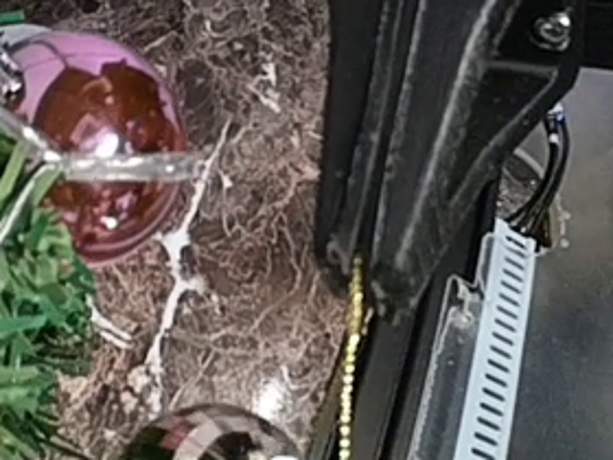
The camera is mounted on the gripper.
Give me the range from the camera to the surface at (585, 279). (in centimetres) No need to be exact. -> 56 centimetres
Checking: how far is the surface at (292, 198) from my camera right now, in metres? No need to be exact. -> 0.47 metres
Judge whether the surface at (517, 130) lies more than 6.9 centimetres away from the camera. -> yes
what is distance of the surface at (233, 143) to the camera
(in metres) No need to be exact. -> 0.47 metres
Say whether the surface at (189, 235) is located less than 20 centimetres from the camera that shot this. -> no
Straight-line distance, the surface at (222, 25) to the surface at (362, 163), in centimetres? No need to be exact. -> 45 centimetres
